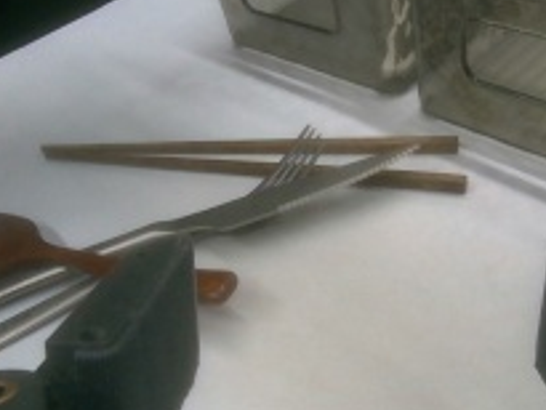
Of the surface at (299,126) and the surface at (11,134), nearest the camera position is the surface at (299,126).
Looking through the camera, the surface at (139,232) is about 10.8 inches away.
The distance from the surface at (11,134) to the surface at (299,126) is 7.8 inches.
